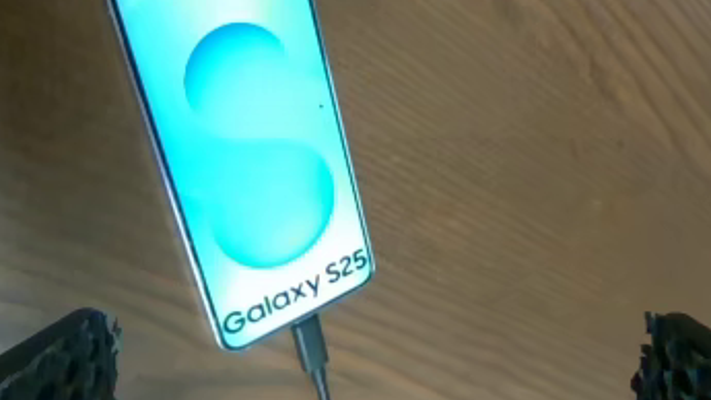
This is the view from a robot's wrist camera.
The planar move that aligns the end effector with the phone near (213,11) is 55 millimetres left and 4 millimetres up.
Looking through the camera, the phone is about 226 millimetres away.
